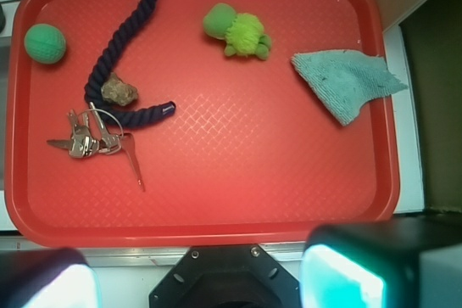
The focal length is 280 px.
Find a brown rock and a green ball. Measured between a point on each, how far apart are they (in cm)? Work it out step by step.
Brown rock: pixel (118, 90), depth ~ 27.6 cm
Green ball: pixel (45, 44), depth ~ 28.1 cm
Gap across the image ~ 9.6 cm
Depth gap = 28.1 - 27.6 = 0.5 cm
Straight-line distance = sqrt(gap across the image**2 + depth gap**2) = sqrt(9.6**2 + 0.5**2) = 9.6 cm
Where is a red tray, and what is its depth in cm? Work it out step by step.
Position in the image: (225, 197)
Edges: (8, 108), (391, 105)
Size in pixels = sqrt((391 - 8)**2 + (108 - 105)**2) = 383 px
Real size ~ 41.7 cm
Distance = focal length * real size / size in pixels = 280 * 41.7 / 383 = 30.5 cm
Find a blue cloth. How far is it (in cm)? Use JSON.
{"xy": [347, 83], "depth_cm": 29.3}
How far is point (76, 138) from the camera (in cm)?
29.2
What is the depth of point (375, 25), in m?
0.30
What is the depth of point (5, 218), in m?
0.29
